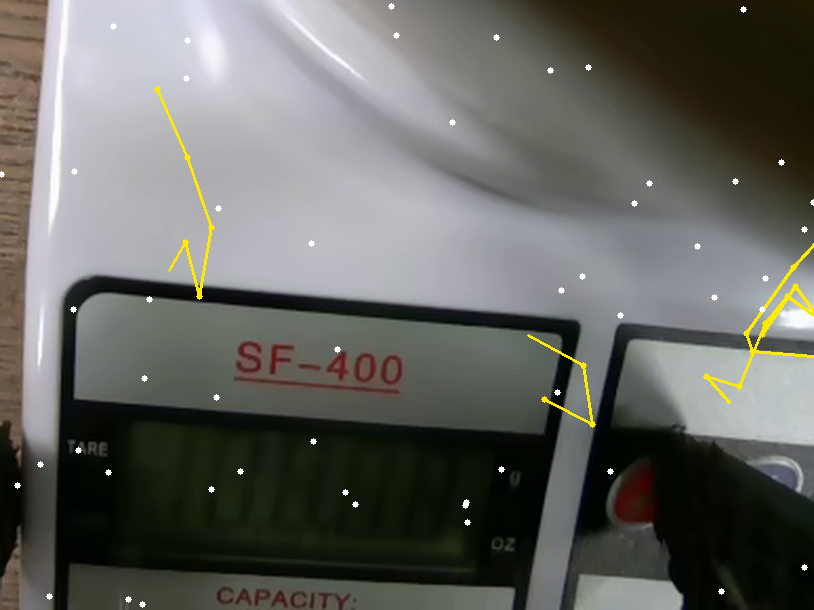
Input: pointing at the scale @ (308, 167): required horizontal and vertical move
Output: left: 5 millimetres / up: 41 millimetres
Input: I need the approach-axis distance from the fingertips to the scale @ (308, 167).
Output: ~11 millimetres
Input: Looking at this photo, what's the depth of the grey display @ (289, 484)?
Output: ~93 millimetres
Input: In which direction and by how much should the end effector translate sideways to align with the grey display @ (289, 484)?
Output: left: 8 millimetres
